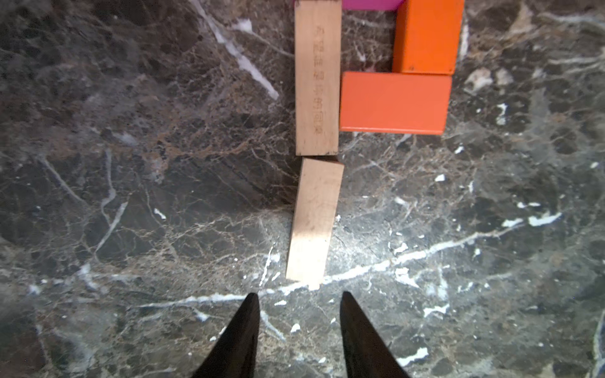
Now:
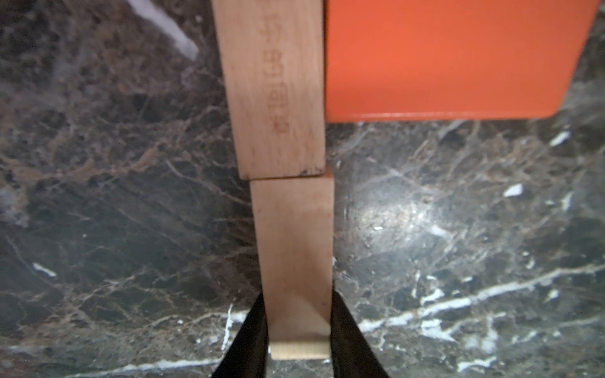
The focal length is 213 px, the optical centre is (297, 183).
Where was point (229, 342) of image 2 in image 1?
[265, 279]
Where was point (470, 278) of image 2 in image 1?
[423, 236]
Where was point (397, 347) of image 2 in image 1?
[380, 291]
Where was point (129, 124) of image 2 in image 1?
[236, 128]
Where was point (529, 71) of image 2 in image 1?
[427, 113]
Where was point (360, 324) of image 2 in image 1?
[355, 269]
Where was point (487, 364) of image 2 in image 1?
[444, 310]
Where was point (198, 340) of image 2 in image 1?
[245, 276]
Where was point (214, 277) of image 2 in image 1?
[264, 225]
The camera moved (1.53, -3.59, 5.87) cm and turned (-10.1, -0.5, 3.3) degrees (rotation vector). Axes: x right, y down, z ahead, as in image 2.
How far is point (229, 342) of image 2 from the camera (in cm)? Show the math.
Match in image 1: (265, 279)
Lens distortion: small, but non-square pixels can throw off triangulation
Depth by eye ≈ 10.6 cm
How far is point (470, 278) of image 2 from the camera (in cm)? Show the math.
Match in image 1: (423, 236)
Lens distortion: small
Without the rotation = (423, 236) rotated by (10.1, 0.5, -3.3) degrees = (424, 190)
Parallax in y = 190 - 278 = -88 px
Pixels from centre = 190 - 183 = 7 px
Depth = (focal length × move down - pixels from centre × move ahead) / parallax = (213 × (-3.59) - 7 × 5.87) / (-88) = (-764.67 - 41.09) / (-88) = -805.76 / (-88) = 9.2 cm
